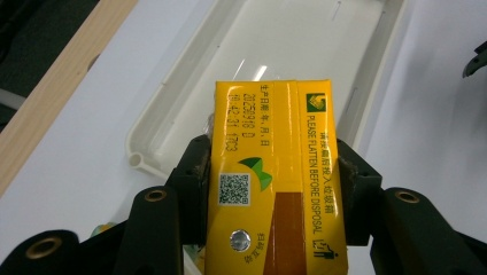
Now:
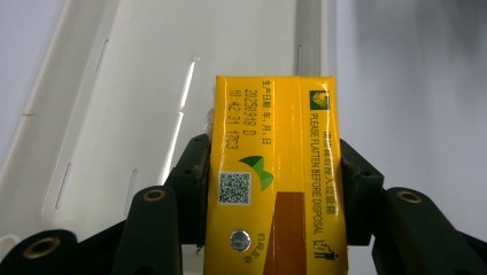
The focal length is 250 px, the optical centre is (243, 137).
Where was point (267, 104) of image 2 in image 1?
moved
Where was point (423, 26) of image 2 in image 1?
[460, 99]
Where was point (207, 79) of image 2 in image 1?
hidden
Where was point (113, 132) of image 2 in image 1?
[206, 110]
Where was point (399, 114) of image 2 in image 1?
[416, 159]
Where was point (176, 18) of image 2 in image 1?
[270, 43]
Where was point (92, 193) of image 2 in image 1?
[182, 145]
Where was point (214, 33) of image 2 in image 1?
[294, 61]
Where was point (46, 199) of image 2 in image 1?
[153, 140]
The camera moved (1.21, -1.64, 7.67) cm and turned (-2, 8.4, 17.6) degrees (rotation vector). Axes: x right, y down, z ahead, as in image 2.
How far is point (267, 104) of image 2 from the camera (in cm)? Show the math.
In image 1: it moved, so can't triangulate
Depth: about 8.7 cm
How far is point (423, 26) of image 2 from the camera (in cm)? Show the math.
In image 1: (460, 99)
Lens distortion: small
With the camera's turn undone = (460, 99) rotated by (2, -8.4, -17.6) degrees = (385, 41)
Disparity in x = 385 - 423 = -38 px
Pixels from centre = 385 - 243 = 142 px
Depth = (focal length * move right - pixels from centre * move ahead) / disparity = (250 * 1.21 - 142 * 7.67) / (-38) = (302.5 - 1089.14) / (-38) = -786.64 / (-38) = 20.7 cm
